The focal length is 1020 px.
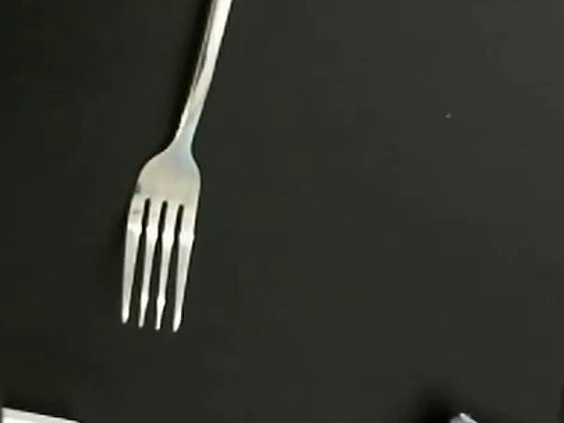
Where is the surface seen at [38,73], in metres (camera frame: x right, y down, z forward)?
(-0.085, -0.049, 0.353)

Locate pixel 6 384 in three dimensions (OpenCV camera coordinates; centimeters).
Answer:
(-10.5, 6.6, 37.6)

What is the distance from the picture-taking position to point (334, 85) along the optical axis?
391mm

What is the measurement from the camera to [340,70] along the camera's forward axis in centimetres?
39.0

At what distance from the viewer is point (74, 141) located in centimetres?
36.3

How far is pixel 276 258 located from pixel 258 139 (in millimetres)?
47

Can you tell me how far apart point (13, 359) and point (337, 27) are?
17.0 centimetres

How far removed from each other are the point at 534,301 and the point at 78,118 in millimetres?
203

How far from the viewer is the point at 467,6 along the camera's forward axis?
0.400 meters

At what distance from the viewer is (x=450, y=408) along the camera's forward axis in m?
0.442

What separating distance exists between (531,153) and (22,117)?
7.77 inches

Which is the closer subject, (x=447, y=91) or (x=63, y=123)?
(x=63, y=123)

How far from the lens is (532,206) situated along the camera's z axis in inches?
16.92

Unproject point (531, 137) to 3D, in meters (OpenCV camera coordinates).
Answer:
(0.093, -0.027, 0.422)

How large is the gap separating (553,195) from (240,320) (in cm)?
13.3

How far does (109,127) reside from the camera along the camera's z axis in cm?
36.6

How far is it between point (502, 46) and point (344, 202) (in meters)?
0.080

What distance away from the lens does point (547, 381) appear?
453mm

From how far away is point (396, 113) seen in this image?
1.317 feet
